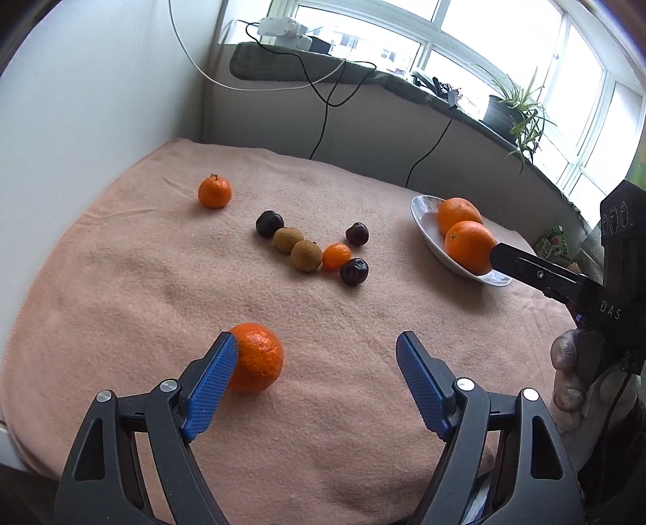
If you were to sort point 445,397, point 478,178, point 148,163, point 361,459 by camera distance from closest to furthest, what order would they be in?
point 445,397, point 361,459, point 148,163, point 478,178

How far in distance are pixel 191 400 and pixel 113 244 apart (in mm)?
194

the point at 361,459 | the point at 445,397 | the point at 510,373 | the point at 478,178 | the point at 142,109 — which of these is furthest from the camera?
the point at 478,178

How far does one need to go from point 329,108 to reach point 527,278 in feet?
1.544

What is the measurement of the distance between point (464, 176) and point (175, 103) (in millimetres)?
666

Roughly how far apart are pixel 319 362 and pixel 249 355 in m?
0.058

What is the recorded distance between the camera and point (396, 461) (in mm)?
118

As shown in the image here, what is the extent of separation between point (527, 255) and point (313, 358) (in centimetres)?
15.8

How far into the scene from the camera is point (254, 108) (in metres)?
0.426

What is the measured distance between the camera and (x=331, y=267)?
219 millimetres

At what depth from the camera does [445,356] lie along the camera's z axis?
187mm

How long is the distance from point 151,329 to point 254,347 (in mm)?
83

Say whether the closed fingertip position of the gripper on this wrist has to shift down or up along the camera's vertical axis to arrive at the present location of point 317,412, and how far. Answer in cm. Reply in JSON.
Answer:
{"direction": "down", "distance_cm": 5.3}

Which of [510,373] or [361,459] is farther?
[510,373]

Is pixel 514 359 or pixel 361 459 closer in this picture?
pixel 361 459

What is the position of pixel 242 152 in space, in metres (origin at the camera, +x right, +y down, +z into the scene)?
(-0.119, -0.182, 0.348)

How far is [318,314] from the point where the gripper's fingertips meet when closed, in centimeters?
5.7

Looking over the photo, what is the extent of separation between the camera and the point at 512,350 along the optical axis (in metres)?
0.208

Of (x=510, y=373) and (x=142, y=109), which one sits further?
(x=142, y=109)

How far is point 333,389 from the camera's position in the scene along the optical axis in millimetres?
147

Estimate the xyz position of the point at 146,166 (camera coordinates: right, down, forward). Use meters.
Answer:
(-0.238, -0.142, 0.262)

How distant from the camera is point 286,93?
0.405 m

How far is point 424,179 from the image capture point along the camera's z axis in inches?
21.24

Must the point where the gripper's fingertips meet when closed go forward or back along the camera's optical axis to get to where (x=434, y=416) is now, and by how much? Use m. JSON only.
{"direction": "back", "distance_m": 0.065}

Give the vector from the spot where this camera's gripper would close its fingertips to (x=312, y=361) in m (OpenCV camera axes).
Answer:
(-0.003, 0.028, 0.028)

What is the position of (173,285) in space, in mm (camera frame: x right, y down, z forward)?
(-111, 13, 167)

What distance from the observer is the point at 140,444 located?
8.6cm
